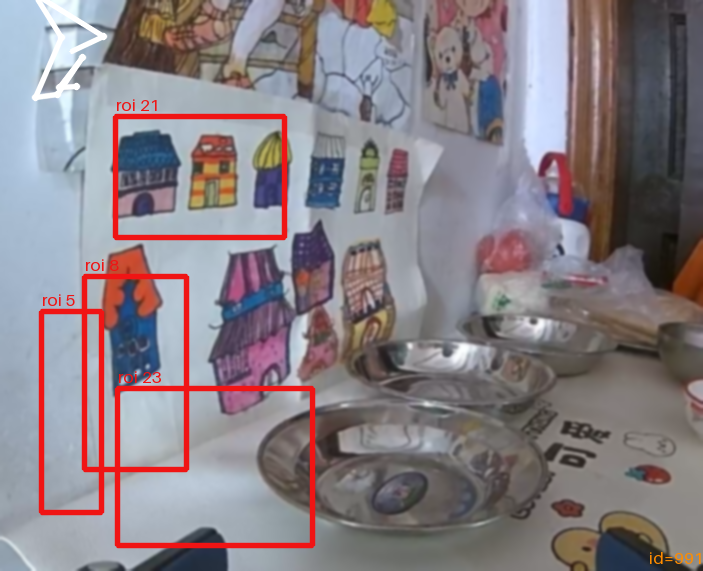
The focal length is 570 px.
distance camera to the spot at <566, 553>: 243 mm
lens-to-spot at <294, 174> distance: 414 mm
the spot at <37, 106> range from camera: 249 mm
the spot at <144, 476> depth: 309 mm
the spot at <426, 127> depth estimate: 585 mm
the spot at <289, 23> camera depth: 394 mm
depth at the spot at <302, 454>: 321 mm
